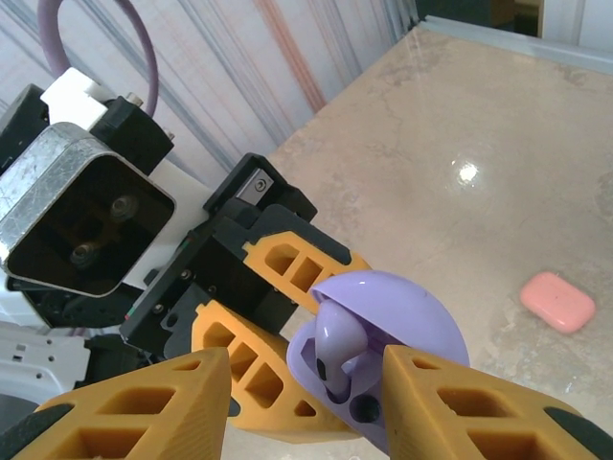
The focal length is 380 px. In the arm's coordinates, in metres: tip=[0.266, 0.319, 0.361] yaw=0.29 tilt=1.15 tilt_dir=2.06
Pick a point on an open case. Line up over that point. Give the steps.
Open case: at (412, 316)
Where the gripper would land: (324, 376)
Offset right in the picture ≈ 0.026 m
Offset up in the picture ≈ 0.013 m
Picture right, in the arm's axes = (cos(yaw), sin(yaw)) = (cos(0.29), sin(0.29)) = (0.958, 0.286)
Picture up, in the arm's axes = (-sin(yaw), cos(yaw)) = (-0.286, 0.958)
Move = offset right * picture right + offset up * picture up = 0.026 * (0.958, 0.286) + 0.013 * (-0.286, 0.958) = (0.021, 0.020) m
New position = tip + move = (0.266, 0.319) + (0.021, 0.020) = (0.287, 0.339) m
Length of the move = sqrt(0.021^2 + 0.020^2) = 0.029 m
Lined up already (within 0.02 m)? 0.029 >= 0.02, so no
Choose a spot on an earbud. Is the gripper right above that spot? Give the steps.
Earbud: at (337, 343)
Where the gripper would land: (324, 376)
Offset right in the picture ≈ 0.005 m
Offset up in the picture ≈ 0.007 m
Picture right, in the arm's axes = (cos(yaw), sin(yaw)) = (cos(0.29), sin(0.29)) = (0.958, 0.286)
Picture up, in the arm's axes = (-sin(yaw), cos(yaw)) = (-0.286, 0.958)
Move = offset right * picture right + offset up * picture up = 0.005 * (0.958, 0.286) + 0.007 * (-0.286, 0.958) = (0.003, 0.008) m
New position = tip + move = (0.266, 0.319) + (0.003, 0.008) = (0.269, 0.327) m
Length of the move = sqrt(0.003^2 + 0.008^2) = 0.009 m
Lined up (within 0.02 m)? 0.009 < 0.02, so yes
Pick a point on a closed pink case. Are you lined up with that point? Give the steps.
Closed pink case: at (557, 301)
Where the gripper would land: (324, 376)
Offset right in the picture ≈ 0.128 m
Offset up in the picture ≈ 0.136 m
Picture right, in the arm's axes = (cos(yaw), sin(yaw)) = (cos(0.29), sin(0.29)) = (0.958, 0.286)
Picture up, in the arm's axes = (-sin(yaw), cos(yaw)) = (-0.286, 0.958)
Move = offset right * picture right + offset up * picture up = 0.128 * (0.958, 0.286) + 0.136 * (-0.286, 0.958) = (0.084, 0.167) m
New position = tip + move = (0.266, 0.319) + (0.084, 0.167) = (0.350, 0.486) m
Length of the move = sqrt(0.084^2 + 0.167^2) = 0.187 m
Lined up (within 0.02 m)? 0.187 >= 0.02, so no
